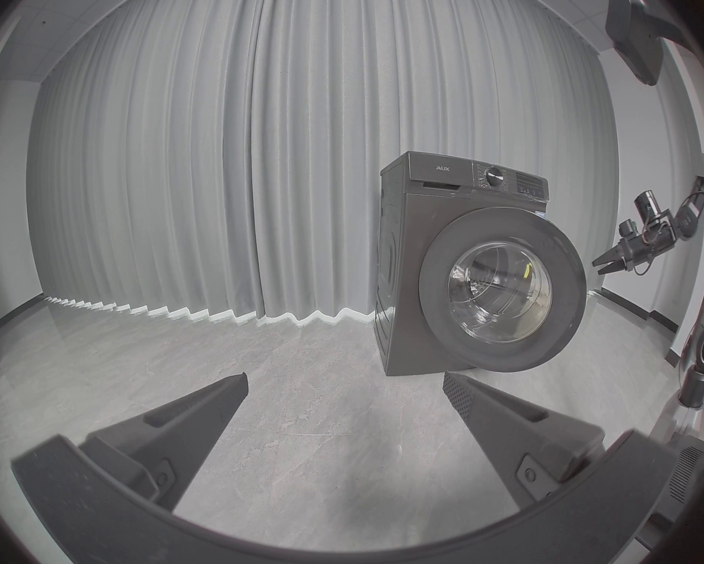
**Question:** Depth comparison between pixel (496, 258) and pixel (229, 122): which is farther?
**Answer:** pixel (229, 122)

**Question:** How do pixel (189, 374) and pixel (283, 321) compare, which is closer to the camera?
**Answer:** pixel (189, 374)

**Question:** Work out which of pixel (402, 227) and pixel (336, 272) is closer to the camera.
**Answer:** pixel (402, 227)

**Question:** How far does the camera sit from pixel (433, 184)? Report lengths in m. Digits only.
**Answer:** 0.558

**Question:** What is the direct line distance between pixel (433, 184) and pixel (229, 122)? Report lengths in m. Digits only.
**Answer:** 1.049

